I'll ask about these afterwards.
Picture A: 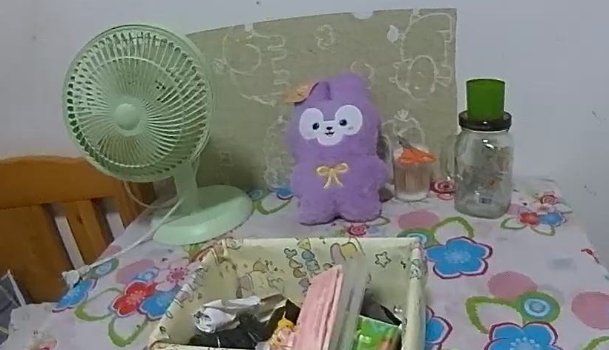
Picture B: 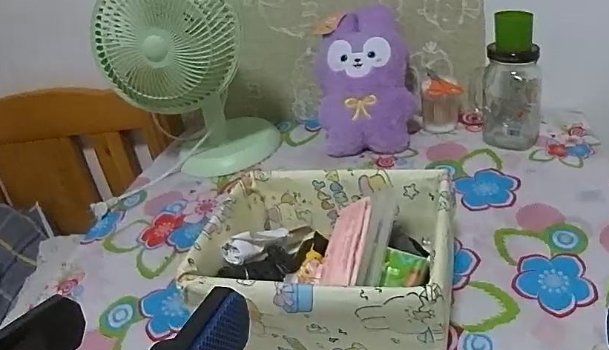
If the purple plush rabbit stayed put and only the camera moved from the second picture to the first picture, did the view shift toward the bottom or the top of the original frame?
The top
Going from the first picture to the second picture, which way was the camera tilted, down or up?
Down
